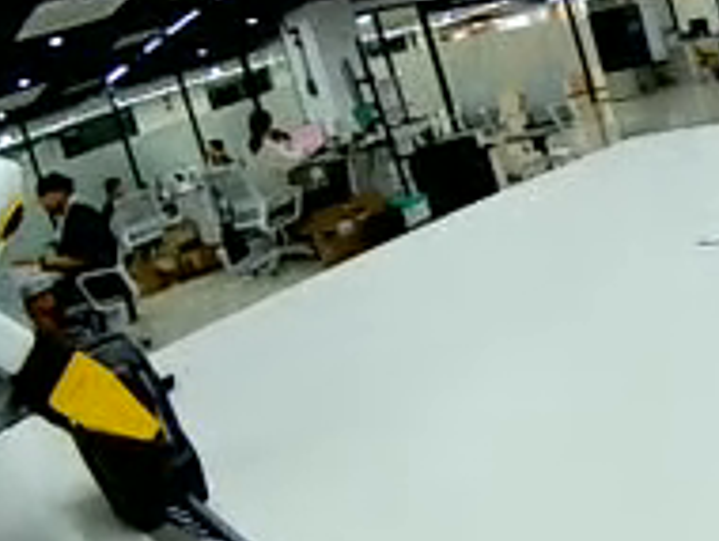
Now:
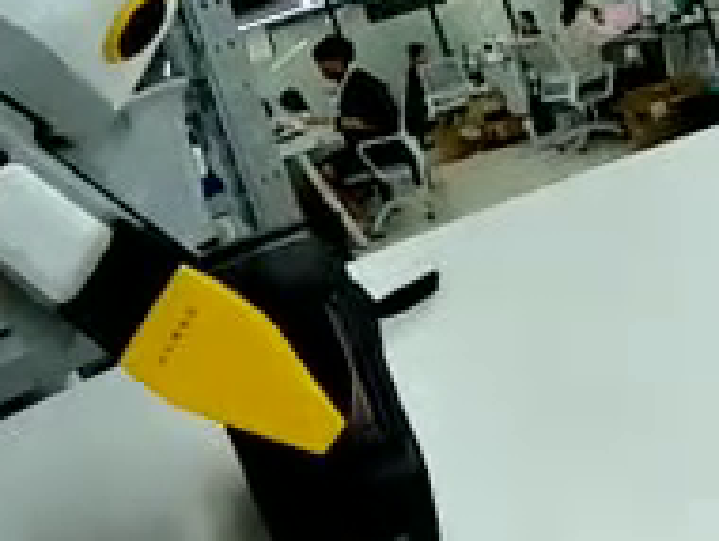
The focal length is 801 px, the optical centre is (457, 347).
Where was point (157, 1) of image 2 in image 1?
[22, 206]
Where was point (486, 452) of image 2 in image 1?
[228, 459]
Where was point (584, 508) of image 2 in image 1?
[285, 469]
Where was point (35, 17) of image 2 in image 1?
out of view
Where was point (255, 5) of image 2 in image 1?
out of view
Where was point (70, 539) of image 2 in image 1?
out of view
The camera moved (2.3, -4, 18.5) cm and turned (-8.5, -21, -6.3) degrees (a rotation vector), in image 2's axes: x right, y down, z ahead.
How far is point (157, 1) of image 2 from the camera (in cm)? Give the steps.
In image 1: (22, 206)
Lens distortion: too large to triangulate
Depth by eye ≈ 21.7 cm
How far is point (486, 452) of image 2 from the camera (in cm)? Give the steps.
In image 1: (228, 459)
Lens distortion: too large to triangulate
Depth by eye ≈ 24.2 cm
